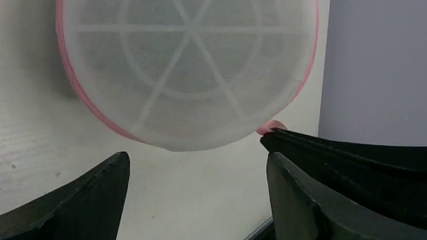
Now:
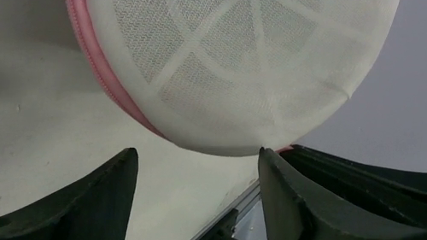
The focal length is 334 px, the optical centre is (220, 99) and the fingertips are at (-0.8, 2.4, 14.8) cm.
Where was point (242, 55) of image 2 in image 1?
[199, 80]
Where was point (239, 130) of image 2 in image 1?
[212, 131]
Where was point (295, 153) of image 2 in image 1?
[272, 135]
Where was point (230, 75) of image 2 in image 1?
[193, 95]
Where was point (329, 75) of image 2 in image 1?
[277, 69]
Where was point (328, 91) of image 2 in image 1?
[279, 81]
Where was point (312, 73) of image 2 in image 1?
[262, 71]
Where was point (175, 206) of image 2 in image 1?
[219, 206]
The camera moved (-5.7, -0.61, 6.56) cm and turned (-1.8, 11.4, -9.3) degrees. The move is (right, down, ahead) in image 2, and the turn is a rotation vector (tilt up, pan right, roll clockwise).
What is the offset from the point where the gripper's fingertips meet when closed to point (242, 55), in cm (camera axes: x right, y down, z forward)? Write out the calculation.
Same point in image 1: (199, 80)
Lens distortion: small
With the camera's turn undone = (199, 80) rotated by (1.8, -11.4, 9.3) degrees = (135, 60)
Shift in x = 135 - 242 = -107 px
Pixels from centre = 135 - 220 = -85 px
Depth = (focal length * move right - pixels from centre * move ahead) / shift = (334 * (-5.7) - (-85) * 6.56) / (-107) = (-1903.8 - (-557.6)) / (-107) = -1346.2 / (-107) = 12.6 cm
Right of the camera = (x - centre x) * depth / focal length = (242 - 220) * 12.6 / 334 = 0.8 cm
Down from the camera = (y - centre y) * depth / focal length = (55 - 99) * 12.6 / 334 = -1.7 cm
Offset = (right, down, depth) - fingertips = (0.8, -1.7, 12.6) - (-0.8, 2.4, 14.8) = (1.6, -4.1, -2.2) cm
Between the fingers? no
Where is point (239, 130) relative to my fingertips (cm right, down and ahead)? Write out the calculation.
Same point in image 1: (212, 131)
Lens distortion: small
With the camera's turn undone = (212, 131) rotated by (1.8, -11.4, 9.3) degrees = (140, 114)
Shift in x = 140 - 239 = -99 px
Pixels from centre = 140 - 220 = -80 px
Depth = (focal length * move right - pixels from centre * move ahead) / shift = (334 * (-5.7) - (-80) * 6.56) / (-99) = (-1903.8 - (-524.8)) / (-99) = -1379 / (-99) = 13.9 cm
Right of the camera = (x - centre x) * depth / focal length = (239 - 220) * 13.9 / 334 = 0.8 cm
Down from the camera = (y - centre y) * depth / focal length = (130 - 99) * 13.9 / 334 = 1.3 cm
Offset = (right, down, depth) - fingertips = (0.8, 1.3, 13.9) - (-0.8, 2.4, 14.8) = (1.6, -1.1, -0.9) cm
Between the fingers? maybe
